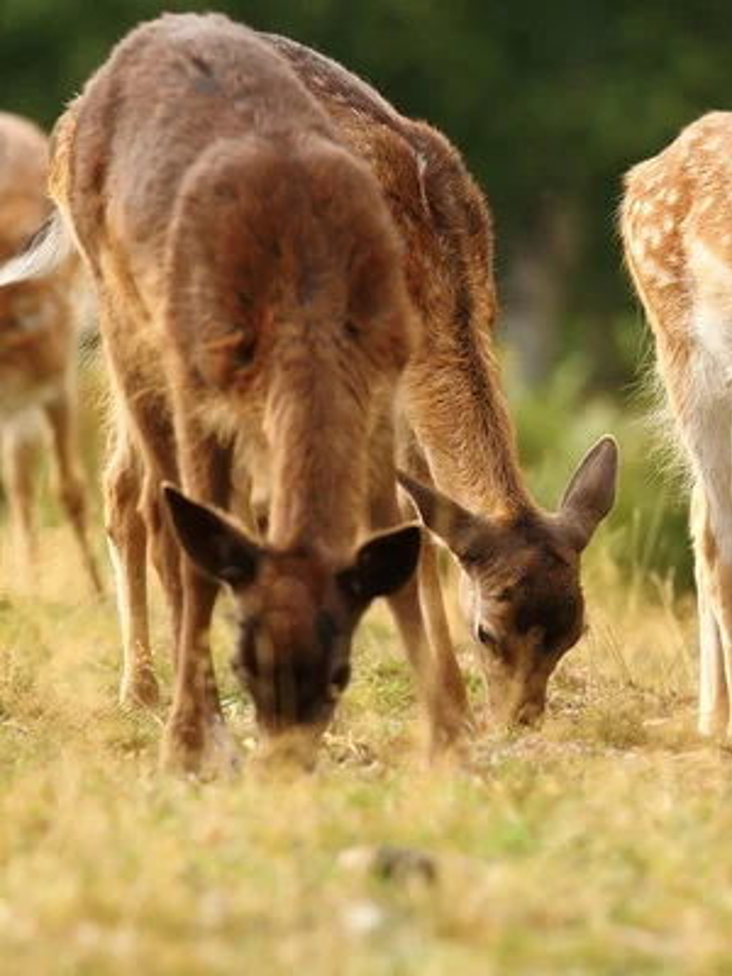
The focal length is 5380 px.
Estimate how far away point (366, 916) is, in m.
10.703
